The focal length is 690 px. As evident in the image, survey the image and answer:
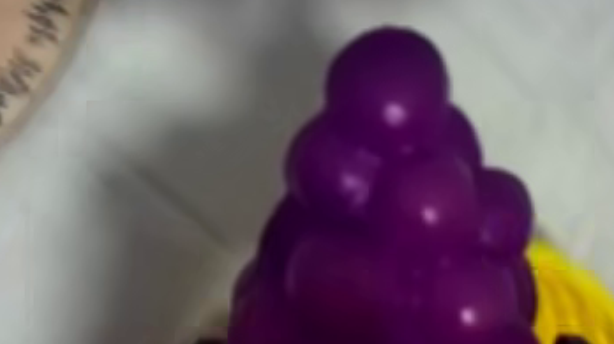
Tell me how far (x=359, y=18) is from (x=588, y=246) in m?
0.178

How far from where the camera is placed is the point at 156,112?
32.2cm

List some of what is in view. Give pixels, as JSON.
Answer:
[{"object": "yellow plastic basket", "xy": [593, 320]}]

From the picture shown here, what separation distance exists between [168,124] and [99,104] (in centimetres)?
3.5

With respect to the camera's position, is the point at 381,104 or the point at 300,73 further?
the point at 300,73

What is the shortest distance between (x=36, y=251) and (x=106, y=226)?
3.9 centimetres

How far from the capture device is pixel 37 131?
315mm

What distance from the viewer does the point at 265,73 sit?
327 millimetres

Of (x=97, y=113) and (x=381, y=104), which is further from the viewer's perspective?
(x=97, y=113)

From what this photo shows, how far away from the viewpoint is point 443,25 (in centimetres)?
33.7

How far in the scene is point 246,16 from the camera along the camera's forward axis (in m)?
0.324

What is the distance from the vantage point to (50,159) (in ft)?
1.041

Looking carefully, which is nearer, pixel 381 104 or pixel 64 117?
pixel 381 104

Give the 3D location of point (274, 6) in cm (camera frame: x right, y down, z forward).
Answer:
(-1.7, -8.0, 32.5)

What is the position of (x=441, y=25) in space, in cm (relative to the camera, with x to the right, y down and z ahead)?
(6.7, -7.4, 33.7)

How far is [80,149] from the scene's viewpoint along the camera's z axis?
1.047ft

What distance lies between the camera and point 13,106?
0.302m

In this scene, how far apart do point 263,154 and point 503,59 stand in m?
0.132
